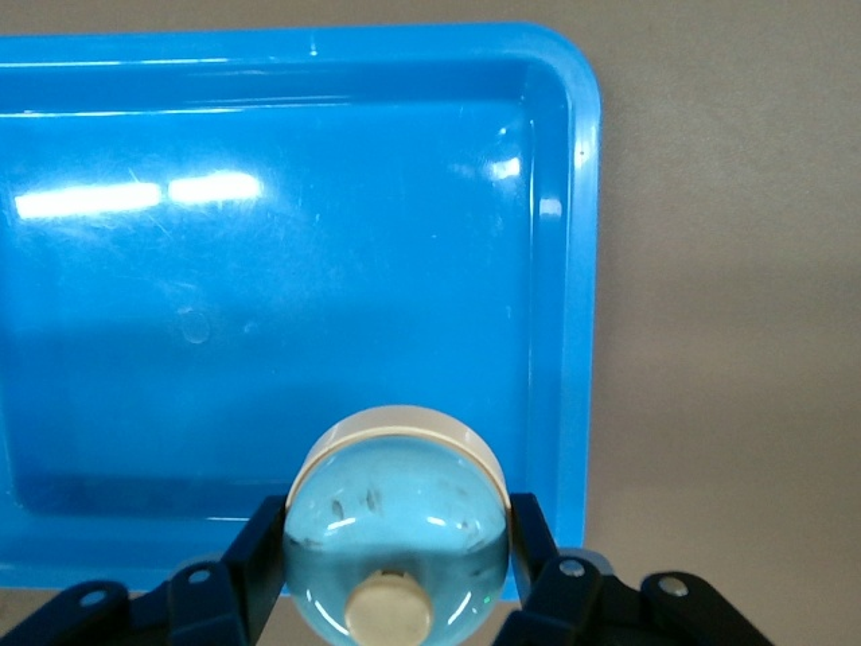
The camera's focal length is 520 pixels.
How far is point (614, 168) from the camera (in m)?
0.248
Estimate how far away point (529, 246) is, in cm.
25.0
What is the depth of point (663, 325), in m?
0.260
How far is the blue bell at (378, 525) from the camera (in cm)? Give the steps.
True size: about 5.7 cm
Opposite edges: (284, 525), (511, 525)
Apparent size = 511 - 284 = 227 px
Distance from the camera = focal length * true size / apparent size = 520 * 5.7 / 227 = 13.1 cm
